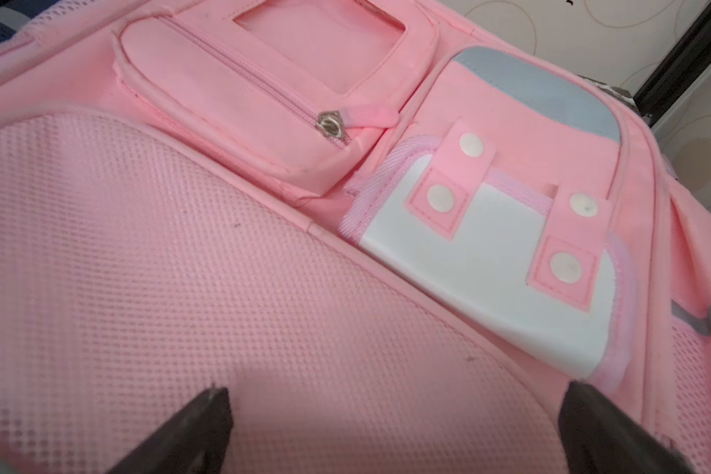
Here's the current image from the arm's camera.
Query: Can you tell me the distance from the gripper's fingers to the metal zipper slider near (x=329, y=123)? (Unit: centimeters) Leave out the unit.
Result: 11.0
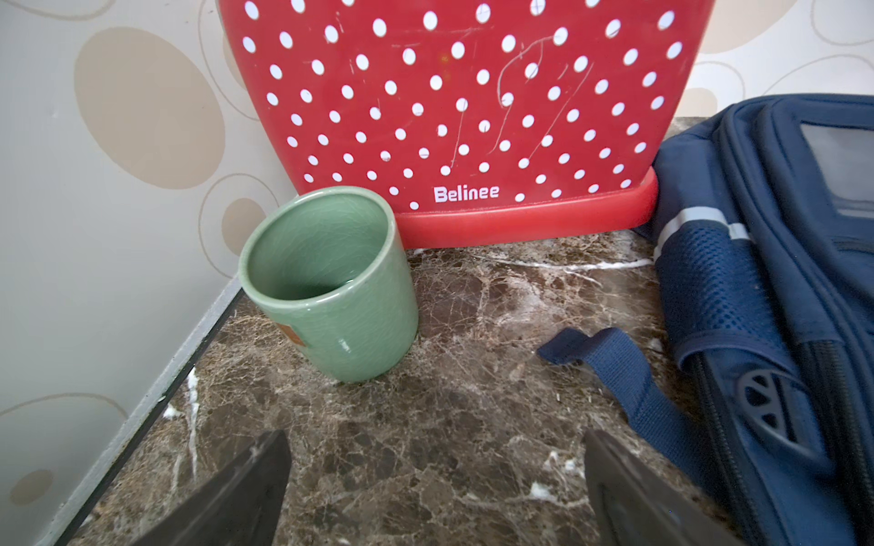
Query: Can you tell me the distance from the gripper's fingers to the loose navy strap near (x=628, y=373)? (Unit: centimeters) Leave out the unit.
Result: 12.0
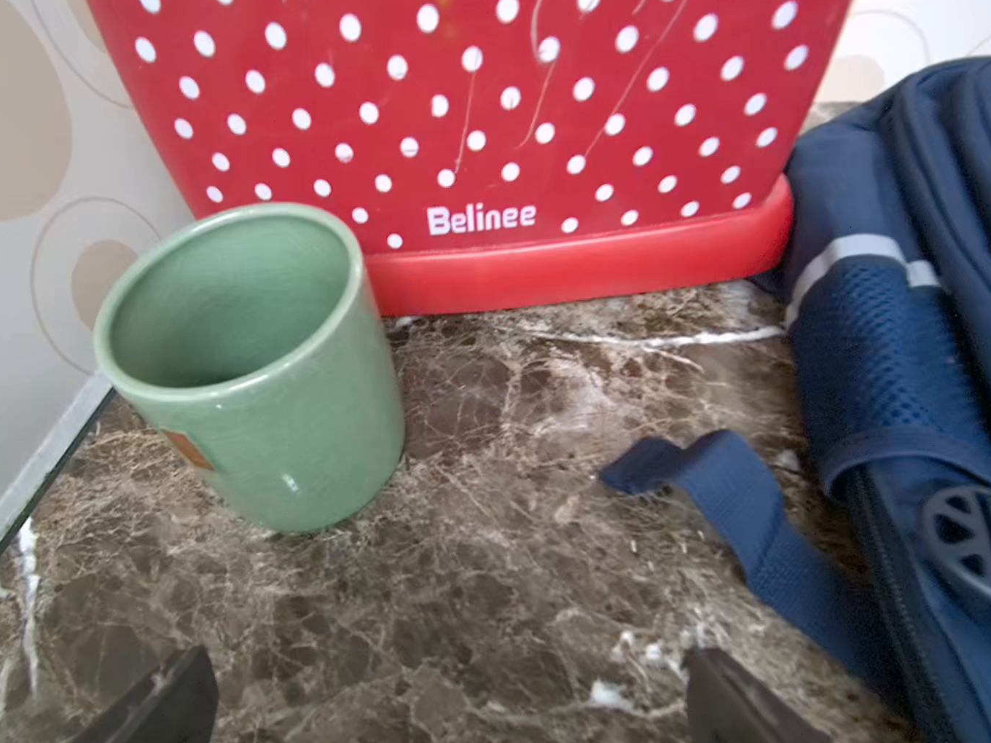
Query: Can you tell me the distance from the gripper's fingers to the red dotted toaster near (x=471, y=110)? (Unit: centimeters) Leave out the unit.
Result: 15.8
